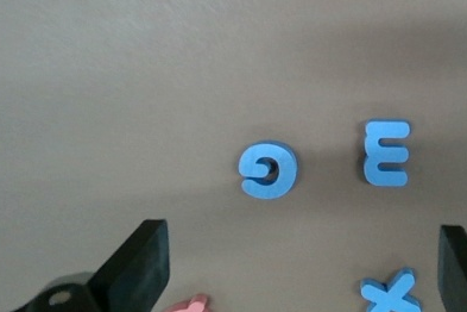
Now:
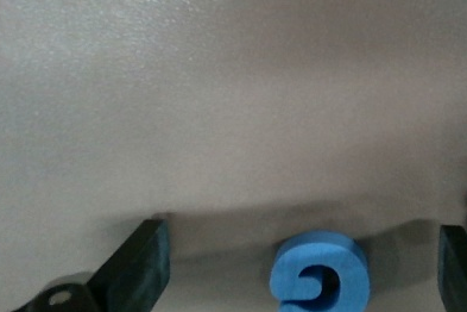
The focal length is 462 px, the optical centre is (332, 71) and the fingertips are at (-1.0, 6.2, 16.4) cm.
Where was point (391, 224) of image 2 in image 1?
[311, 138]
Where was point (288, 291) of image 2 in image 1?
[248, 171]
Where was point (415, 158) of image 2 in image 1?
[326, 104]
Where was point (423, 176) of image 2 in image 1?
[331, 114]
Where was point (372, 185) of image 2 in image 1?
[302, 115]
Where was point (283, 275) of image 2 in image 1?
[247, 161]
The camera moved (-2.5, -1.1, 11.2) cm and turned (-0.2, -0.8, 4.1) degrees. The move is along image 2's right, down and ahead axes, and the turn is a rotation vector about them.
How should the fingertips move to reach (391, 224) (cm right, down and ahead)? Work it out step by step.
In image 1: (311, 138)
Lens distortion: small
Corrected for the turn = (311, 138) rotated by (0.2, 0.8, -4.1) degrees = (322, 137)
Disparity in y = 137 - 224 = -87 px
Pixels from centre = 137 - 71 = 66 px
Depth = (focal length * move down - pixels from centre * move ahead) / disparity = (462 * (-1.1) - 66 * 11.2) / (-87) = (-508.2 - 739.2) / (-87) = -1247.4 / (-87) = 14.3 cm
Right of the camera = (x - centre x) * depth / focal length = (391 - 332) * 14.3 / 462 = 1.8 cm
Down from the camera = (y - centre y) * depth / focal length = (224 - 71) * 14.3 / 462 = 4.7 cm
Offset = (right, down, depth) - fingertips = (1.8, 4.7, 14.3) - (-1.0, 6.2, 16.4) = (2.8, -1.5, -2.1) cm
Between the fingers? maybe
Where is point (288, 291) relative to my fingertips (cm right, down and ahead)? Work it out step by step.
In image 1: (248, 171)
Lens distortion: small
Corrected for the turn = (248, 171) rotated by (0.2, 0.8, -4.1) degrees = (262, 175)
Disparity in y = 175 - 291 = -116 px
Pixels from centre = 175 - 71 = 104 px
Depth = (focal length * move down - pixels from centre * move ahead) / disparity = (462 * (-1.1) - 104 * 11.2) / (-116) = (-508.2 - 1164.8) / (-116) = -1673 / (-116) = 14.4 cm
Right of the camera = (x - centre x) * depth / focal length = (288 - 332) * 14.4 / 462 = -1.4 cm
Down from the camera = (y - centre y) * depth / focal length = (291 - 71) * 14.4 / 462 = 6.9 cm
Offset = (right, down, depth) - fingertips = (-1.4, 6.9, 14.4) - (-1.0, 6.2, 16.4) = (-0.4, 0.7, -2.0) cm
Between the fingers? yes
